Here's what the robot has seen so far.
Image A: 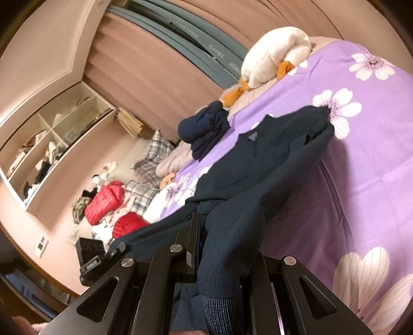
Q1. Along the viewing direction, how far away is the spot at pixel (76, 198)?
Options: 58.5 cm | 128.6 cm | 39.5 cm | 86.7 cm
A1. 128.6 cm

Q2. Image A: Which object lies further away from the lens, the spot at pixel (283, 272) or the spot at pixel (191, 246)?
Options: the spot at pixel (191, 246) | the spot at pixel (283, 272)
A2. the spot at pixel (191, 246)

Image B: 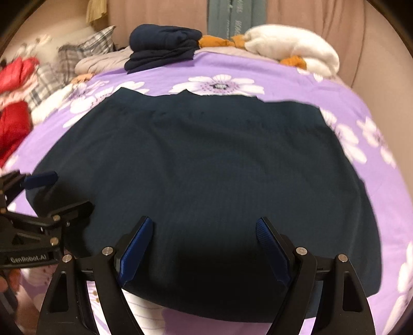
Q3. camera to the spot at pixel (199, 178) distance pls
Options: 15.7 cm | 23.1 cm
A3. 15.7 cm

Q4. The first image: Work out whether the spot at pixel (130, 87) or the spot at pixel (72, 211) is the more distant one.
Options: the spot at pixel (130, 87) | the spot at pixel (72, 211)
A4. the spot at pixel (130, 87)

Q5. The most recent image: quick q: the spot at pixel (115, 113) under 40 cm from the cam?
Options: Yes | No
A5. Yes

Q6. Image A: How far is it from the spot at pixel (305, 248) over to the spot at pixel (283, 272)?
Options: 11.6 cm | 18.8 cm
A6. 18.8 cm

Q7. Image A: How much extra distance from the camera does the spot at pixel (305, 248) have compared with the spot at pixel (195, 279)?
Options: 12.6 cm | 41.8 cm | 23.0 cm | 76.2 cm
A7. 12.6 cm

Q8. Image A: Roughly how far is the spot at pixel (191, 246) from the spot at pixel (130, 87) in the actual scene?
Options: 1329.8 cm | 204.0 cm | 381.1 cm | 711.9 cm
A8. 204.0 cm

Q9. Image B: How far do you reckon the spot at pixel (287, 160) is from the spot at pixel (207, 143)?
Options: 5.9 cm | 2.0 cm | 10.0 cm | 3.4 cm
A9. 10.0 cm

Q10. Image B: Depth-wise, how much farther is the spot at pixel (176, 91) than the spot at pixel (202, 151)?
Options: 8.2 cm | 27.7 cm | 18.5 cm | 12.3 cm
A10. 18.5 cm

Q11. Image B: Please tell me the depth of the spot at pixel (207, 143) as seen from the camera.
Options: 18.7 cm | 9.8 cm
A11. 18.7 cm

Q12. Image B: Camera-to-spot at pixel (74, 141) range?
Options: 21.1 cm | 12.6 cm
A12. 21.1 cm

